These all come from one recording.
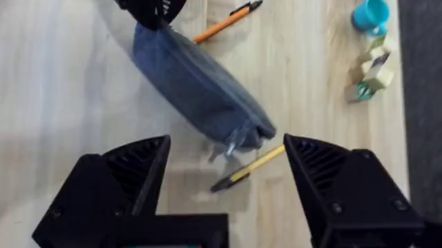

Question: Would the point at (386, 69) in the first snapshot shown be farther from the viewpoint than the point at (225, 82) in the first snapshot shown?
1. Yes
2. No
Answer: 1. Yes

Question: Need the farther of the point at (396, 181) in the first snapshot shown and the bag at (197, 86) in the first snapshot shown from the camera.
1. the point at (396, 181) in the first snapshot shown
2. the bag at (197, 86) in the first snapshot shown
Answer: 1. the point at (396, 181) in the first snapshot shown

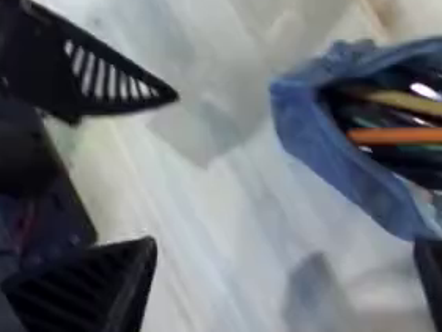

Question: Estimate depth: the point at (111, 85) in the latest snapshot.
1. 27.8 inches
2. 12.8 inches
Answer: 2. 12.8 inches

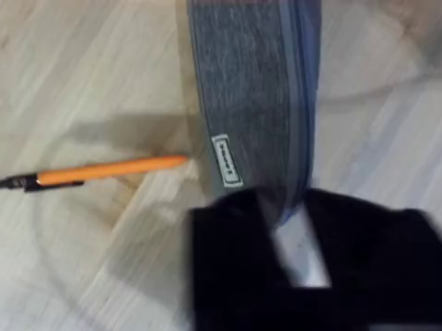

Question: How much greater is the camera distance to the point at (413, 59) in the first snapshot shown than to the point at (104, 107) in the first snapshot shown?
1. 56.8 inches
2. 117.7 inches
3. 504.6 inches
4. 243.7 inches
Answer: 1. 56.8 inches

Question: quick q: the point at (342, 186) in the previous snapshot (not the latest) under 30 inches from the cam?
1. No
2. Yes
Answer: 2. Yes

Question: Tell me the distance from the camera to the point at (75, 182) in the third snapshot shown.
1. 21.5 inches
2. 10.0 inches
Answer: 2. 10.0 inches

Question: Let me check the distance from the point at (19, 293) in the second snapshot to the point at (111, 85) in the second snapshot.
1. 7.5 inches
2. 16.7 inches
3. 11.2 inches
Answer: 1. 7.5 inches

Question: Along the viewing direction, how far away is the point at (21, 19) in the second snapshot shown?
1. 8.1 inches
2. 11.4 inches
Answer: 2. 11.4 inches

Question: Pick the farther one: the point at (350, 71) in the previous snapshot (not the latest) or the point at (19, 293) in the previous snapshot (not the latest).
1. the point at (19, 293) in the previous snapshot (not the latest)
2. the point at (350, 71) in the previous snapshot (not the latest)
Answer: 2. the point at (350, 71) in the previous snapshot (not the latest)

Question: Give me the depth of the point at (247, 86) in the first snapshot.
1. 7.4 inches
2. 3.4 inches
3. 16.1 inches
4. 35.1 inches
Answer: 3. 16.1 inches

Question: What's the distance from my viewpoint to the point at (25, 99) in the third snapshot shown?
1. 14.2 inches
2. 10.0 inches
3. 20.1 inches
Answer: 2. 10.0 inches

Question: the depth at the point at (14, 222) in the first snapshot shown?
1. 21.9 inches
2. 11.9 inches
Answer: 2. 11.9 inches

